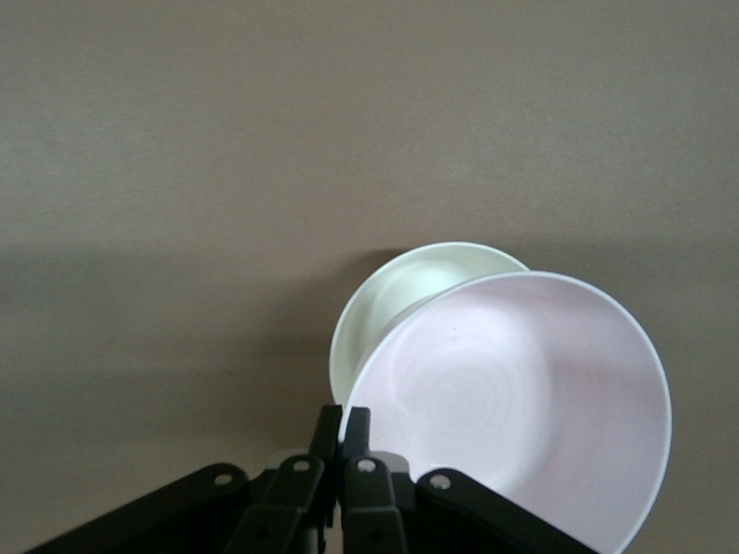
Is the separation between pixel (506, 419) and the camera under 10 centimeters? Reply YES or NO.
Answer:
NO.
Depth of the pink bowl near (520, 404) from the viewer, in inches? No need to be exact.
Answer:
Maybe 7 inches.
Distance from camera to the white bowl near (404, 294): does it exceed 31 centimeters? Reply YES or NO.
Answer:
NO.
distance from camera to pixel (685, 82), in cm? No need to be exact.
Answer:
The depth is 26 centimeters.
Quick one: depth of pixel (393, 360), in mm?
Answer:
170 millimeters from the camera.
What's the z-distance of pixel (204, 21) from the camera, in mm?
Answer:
Depth: 224 millimeters.
